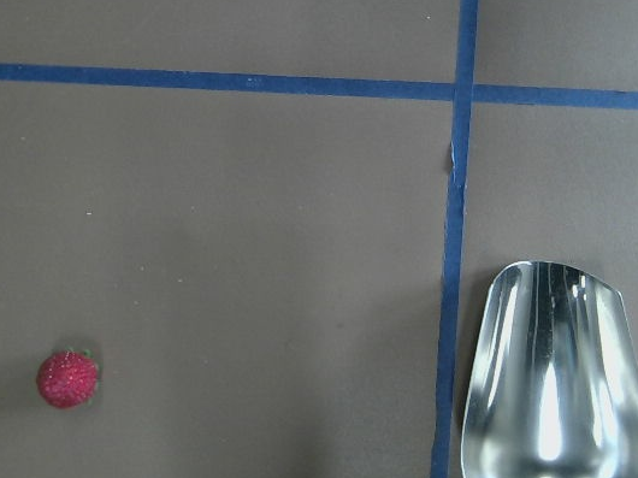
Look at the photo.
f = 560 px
Tell me the distance from the camera to pixel (169, 45). Answer in cm. Number only.
=> 32.2
Tell me the distance from the camera to pixel (352, 64). Answer in cm. Number only.
=> 31.4
Tell me the distance from the camera to pixel (36, 230). Answer in cm. Number only.
=> 33.4
Tell me the distance from the camera to pixel (608, 218). Answer in cm. Number only.
=> 30.9
Tell me the distance from the camera to pixel (585, 111). Answer in cm. Number only.
=> 30.6
